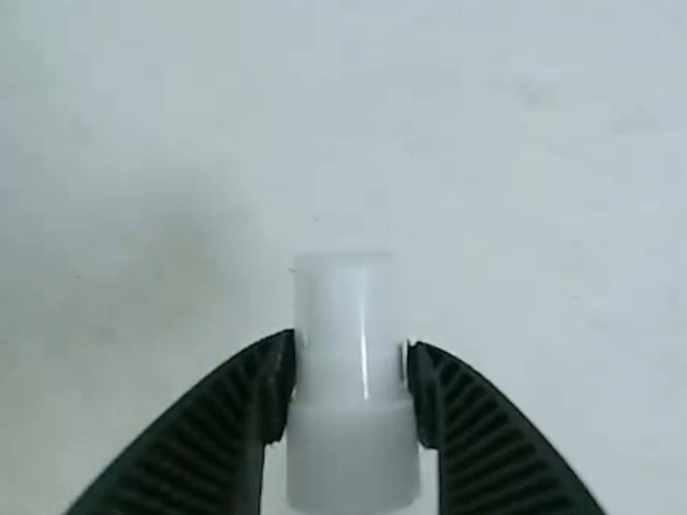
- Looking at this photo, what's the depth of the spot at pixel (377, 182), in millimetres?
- About 194 millimetres.
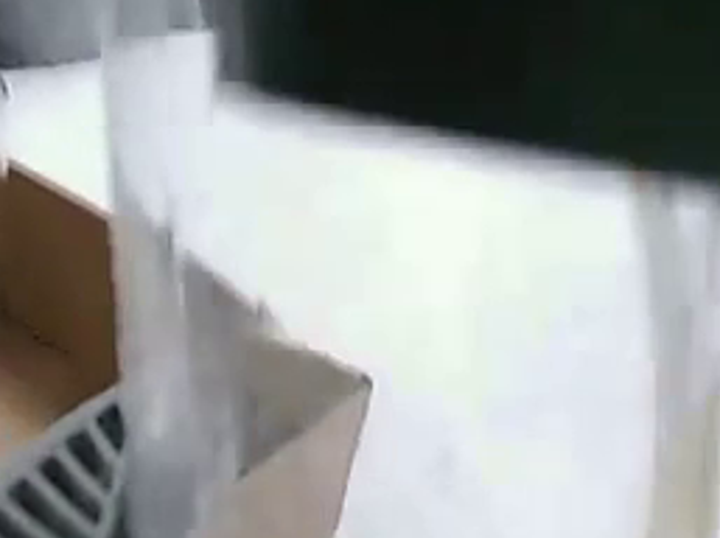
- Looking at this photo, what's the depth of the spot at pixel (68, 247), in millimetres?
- About 345 millimetres.
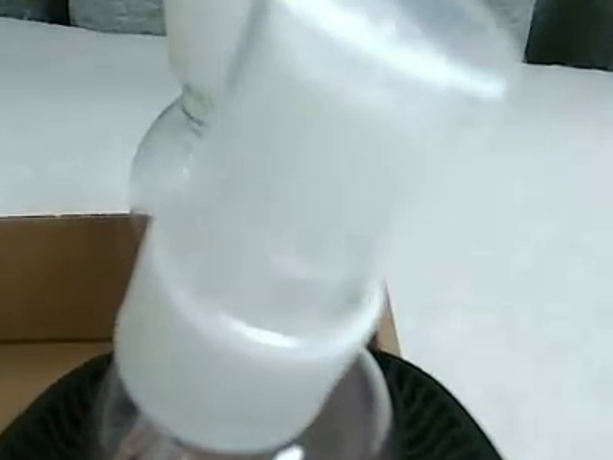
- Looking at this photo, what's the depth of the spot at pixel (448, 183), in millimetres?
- About 255 millimetres.
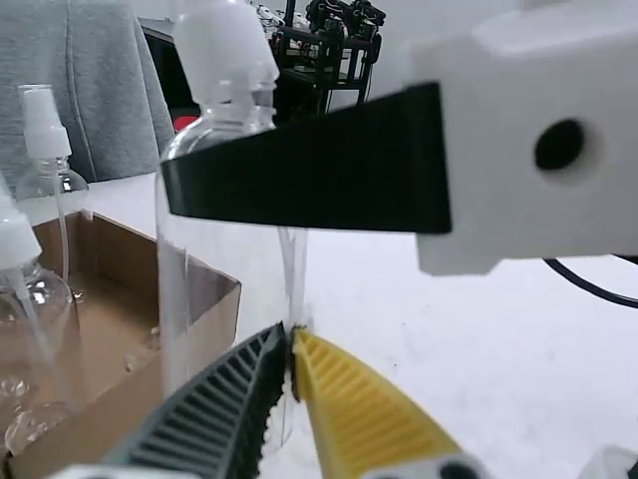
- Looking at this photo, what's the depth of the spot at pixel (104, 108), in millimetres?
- About 476 millimetres.
